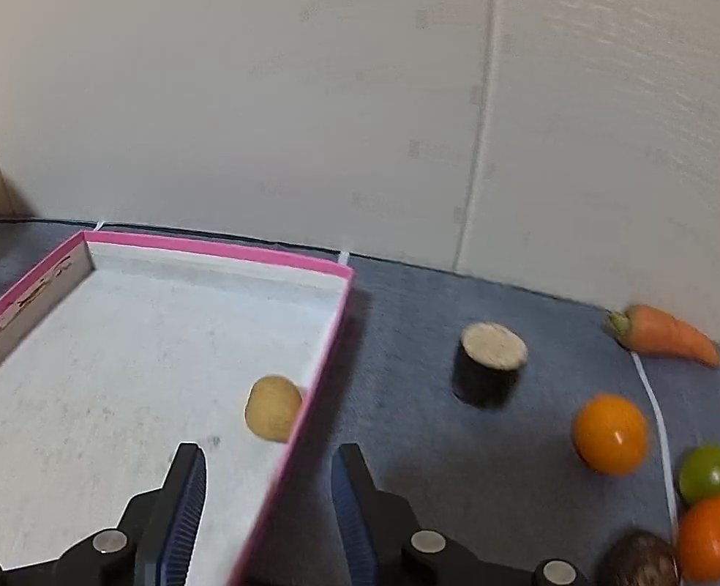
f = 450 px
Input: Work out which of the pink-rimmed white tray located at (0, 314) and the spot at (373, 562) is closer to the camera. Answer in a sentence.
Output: The spot at (373, 562) is nearer the lens.
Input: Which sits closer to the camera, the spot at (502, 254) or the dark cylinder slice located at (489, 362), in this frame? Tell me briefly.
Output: the dark cylinder slice located at (489, 362)
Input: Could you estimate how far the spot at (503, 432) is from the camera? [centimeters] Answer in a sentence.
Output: It's roughly 19.6 cm from the lens.
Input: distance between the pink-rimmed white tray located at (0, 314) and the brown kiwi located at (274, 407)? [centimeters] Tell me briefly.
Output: Approximately 17.2 cm.
